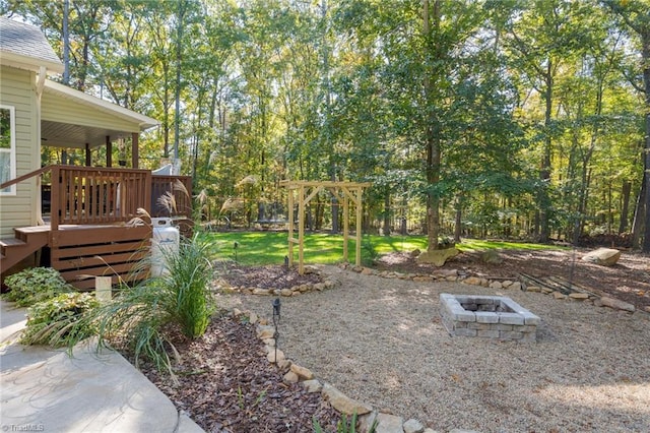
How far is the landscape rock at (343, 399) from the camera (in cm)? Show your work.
Edges: (322, 386), (370, 412)
True span ~ 37.7 cm
Span in pixels = sqrt((370 - 322)**2 + (412 - 386)**2) = 55 px
Focal length ~ 350 px
Depth = focal length * true span / span in pixels = 350 * 37.7 / 55 = 239.9 cm
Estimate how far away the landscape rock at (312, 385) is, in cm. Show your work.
Edges: (302, 385), (322, 386)
True span ~ 14.9 cm
Span in pixels = sqrt((322 - 302)**2 + (386 - 385)**2) = 20 px
Depth = focal length * true span / span in pixels = 350 * 14.9 / 20 = 260.8 cm
